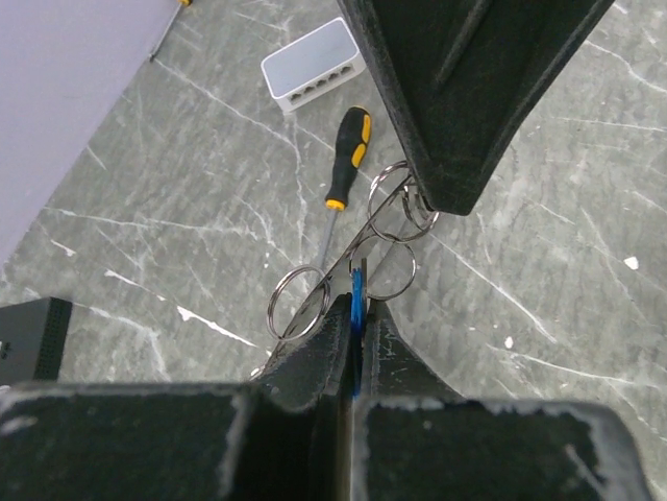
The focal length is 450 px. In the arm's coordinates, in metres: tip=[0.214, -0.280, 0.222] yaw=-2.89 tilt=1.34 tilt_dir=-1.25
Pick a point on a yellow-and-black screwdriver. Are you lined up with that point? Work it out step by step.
Yellow-and-black screwdriver: pixel (352, 140)
Spot straight below the gripper: (457, 394)
Gap right in the image ≈ -0.078 m
Gap up in the image ≈ 0.220 m
Image right, in the arm's axes = (cos(yaw), sin(yaw)) = (cos(-2.89), sin(-2.89)) = (-0.969, -0.249)
Image up, in the arm's axes = (-sin(yaw), cos(yaw)) = (0.249, -0.969)
Move = gap right × image right + gap up × image up = -0.078 × (-0.969, -0.249) + 0.220 × (0.249, -0.969) = (0.130, -0.194) m
New position = tip + move = (0.214, -0.280) + (0.130, -0.194) = (0.344, -0.474) m
Distance to move = √(0.130² + (-0.194)²) = 0.234 m
Lined up (within 0.02 m)? 0.234 ≥ 0.02, so no
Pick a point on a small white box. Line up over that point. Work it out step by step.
Small white box: pixel (318, 62)
Spot straight below the gripper: (457, 394)
Gap right in the image ≈ -0.121 m
Gap up in the image ≈ 0.333 m
Image right, in the arm's axes = (cos(yaw), sin(yaw)) = (cos(-2.89), sin(-2.89)) = (-0.969, -0.249)
Image up, in the arm's axes = (-sin(yaw), cos(yaw)) = (0.249, -0.969)
Move = gap right × image right + gap up × image up = -0.121 × (-0.969, -0.249) + 0.333 × (0.249, -0.969) = (0.200, -0.293) m
New position = tip + move = (0.214, -0.280) + (0.200, -0.293) = (0.414, -0.573) m
Distance to move = √(0.200² + (-0.293)²) = 0.355 m
Lined up to begin with (within 0.02 m)? 0.355 ≥ 0.02, so no
